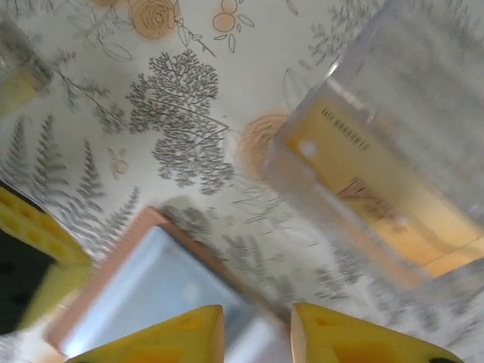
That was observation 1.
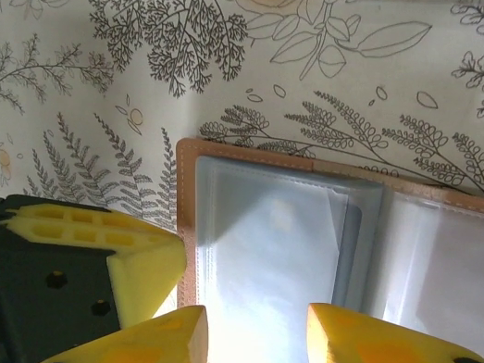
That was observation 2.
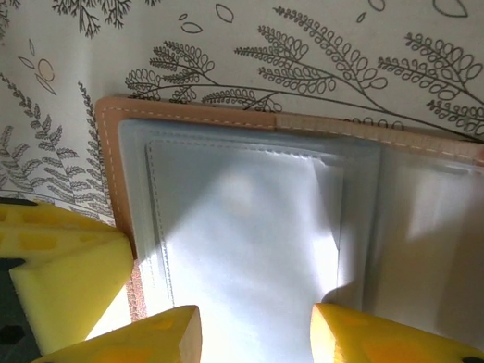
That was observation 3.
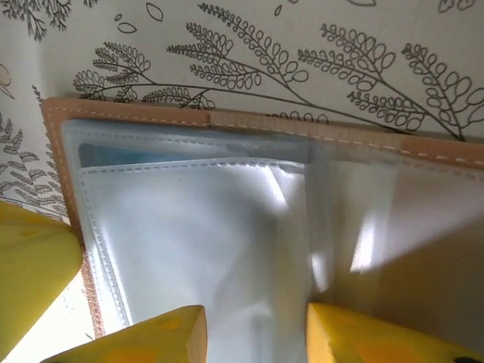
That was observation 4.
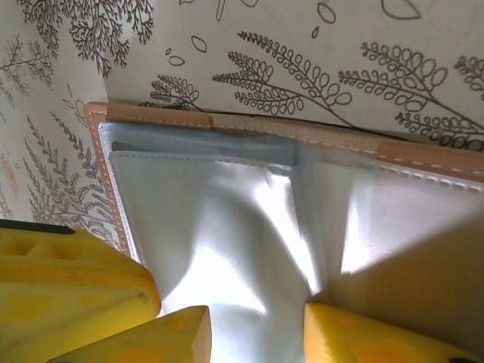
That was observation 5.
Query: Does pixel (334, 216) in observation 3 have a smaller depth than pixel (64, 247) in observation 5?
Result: Yes.
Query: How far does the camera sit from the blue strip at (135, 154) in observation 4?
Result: 99 millimetres.
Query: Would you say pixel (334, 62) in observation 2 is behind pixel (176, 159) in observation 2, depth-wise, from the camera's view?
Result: No.
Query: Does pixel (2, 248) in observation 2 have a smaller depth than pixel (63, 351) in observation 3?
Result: No.
